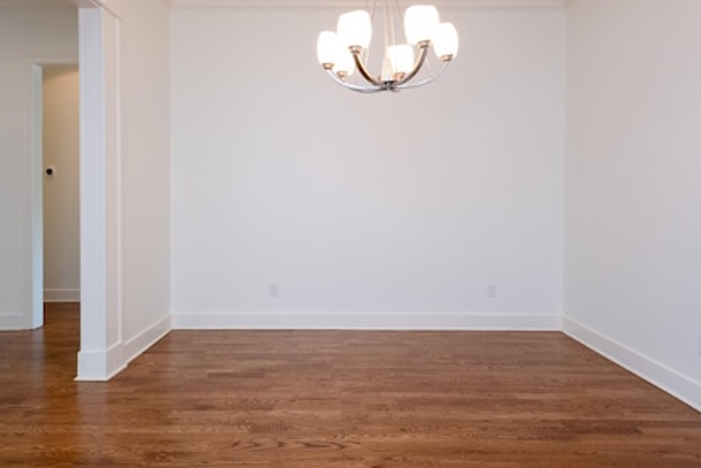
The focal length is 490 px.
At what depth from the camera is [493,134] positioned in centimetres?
450

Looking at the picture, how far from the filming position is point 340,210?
176 inches

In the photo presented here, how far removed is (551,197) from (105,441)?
3986mm

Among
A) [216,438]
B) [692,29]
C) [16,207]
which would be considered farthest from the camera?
[16,207]

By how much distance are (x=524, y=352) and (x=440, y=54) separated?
2.52 m

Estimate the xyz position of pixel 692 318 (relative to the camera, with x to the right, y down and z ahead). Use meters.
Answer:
(1.97, 0.48, 2.97)

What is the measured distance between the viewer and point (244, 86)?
4333mm

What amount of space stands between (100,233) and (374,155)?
2412mm

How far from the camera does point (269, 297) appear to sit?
4476 millimetres

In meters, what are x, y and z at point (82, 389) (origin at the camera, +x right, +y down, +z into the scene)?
(-1.67, 0.96, 2.96)

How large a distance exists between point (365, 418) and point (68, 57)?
3990 mm

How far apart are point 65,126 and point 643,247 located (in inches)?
234

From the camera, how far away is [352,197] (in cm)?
446

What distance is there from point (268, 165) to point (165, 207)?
994 mm

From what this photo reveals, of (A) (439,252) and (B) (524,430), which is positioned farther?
(A) (439,252)

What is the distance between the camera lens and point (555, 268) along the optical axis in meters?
4.59

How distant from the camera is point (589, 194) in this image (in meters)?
4.09

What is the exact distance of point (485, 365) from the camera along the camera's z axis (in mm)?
3582

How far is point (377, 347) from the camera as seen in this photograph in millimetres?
3962

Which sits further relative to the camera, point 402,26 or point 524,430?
point 402,26

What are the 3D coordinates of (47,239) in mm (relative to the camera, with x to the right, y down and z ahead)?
(-3663, 64, 5639)

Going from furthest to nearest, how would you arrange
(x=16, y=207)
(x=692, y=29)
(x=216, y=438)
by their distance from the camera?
(x=16, y=207), (x=692, y=29), (x=216, y=438)

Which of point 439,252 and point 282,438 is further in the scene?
point 439,252
